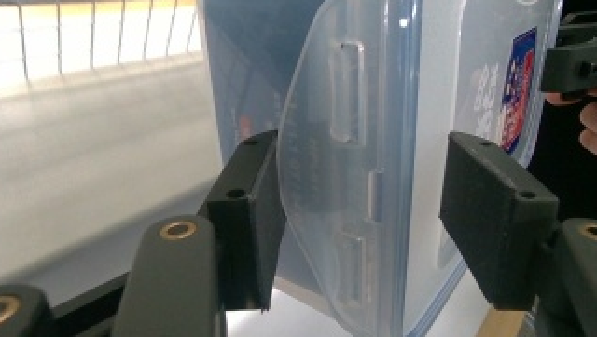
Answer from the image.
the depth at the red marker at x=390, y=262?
Not in the image.

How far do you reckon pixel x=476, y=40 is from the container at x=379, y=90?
74 millimetres.

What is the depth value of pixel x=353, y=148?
103 millimetres.

